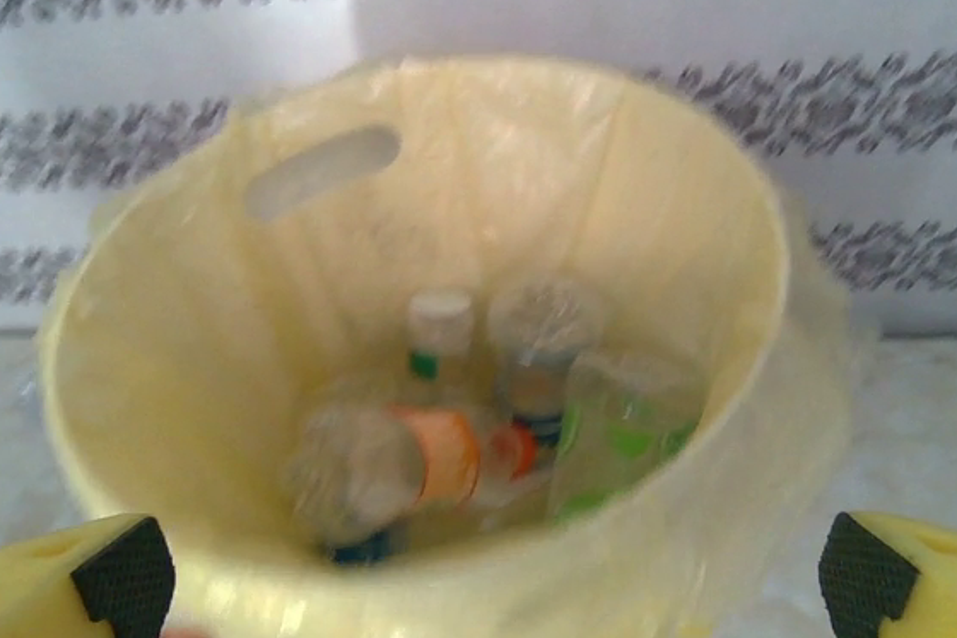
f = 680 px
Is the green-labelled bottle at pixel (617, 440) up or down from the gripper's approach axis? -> The gripper should go down.
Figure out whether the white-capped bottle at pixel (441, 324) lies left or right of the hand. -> Confirmed: left.
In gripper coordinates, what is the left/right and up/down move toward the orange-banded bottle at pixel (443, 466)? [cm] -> Go 2.5 centimetres to the left and 14.8 centimetres down.
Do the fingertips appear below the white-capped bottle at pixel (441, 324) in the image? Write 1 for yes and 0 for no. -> 1.
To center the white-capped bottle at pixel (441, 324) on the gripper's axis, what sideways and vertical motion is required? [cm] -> The sideways and vertical offset from the gripper's axis to the white-capped bottle at pixel (441, 324) is 3.2 centimetres to the left and 12.4 centimetres down.
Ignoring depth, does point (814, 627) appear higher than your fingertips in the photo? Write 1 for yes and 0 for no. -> 0.
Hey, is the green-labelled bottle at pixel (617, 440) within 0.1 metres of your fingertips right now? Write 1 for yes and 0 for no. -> 0
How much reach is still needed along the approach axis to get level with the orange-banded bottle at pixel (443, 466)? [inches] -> Approx. 7.6 inches.
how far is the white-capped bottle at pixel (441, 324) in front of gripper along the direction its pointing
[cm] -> Around 29.5 centimetres to go.
